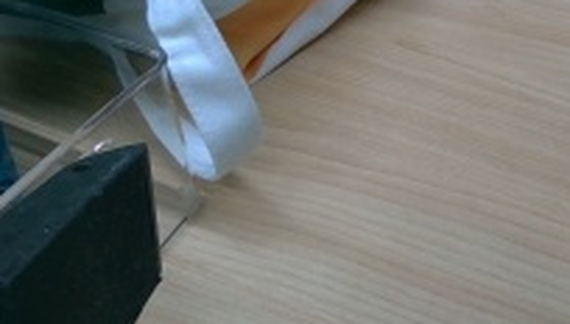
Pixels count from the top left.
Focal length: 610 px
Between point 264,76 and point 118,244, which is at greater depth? Point 264,76 sits farther back.
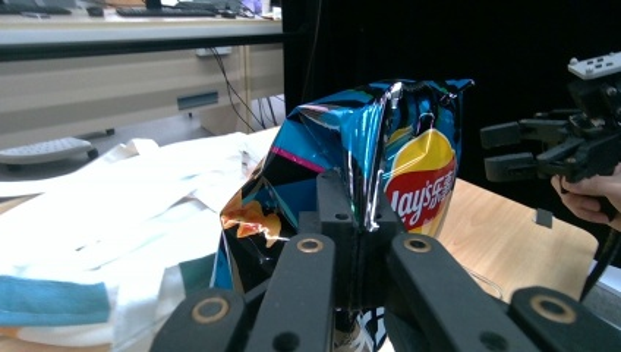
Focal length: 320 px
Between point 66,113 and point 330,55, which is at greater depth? Point 330,55 sits farther back.
